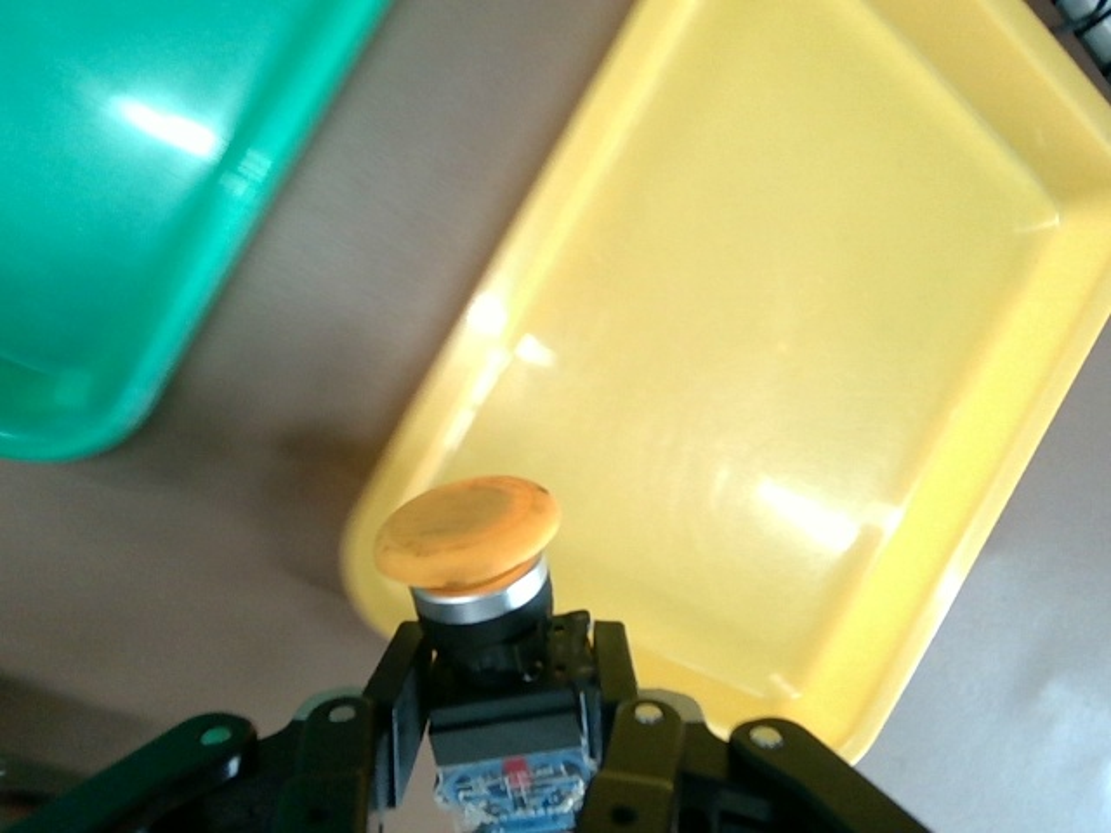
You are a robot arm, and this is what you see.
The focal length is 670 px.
Query: Not the length, the width: how wide is the yellow button located at x=464, y=537? [inches] Return JSON.
Result: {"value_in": 1.6}
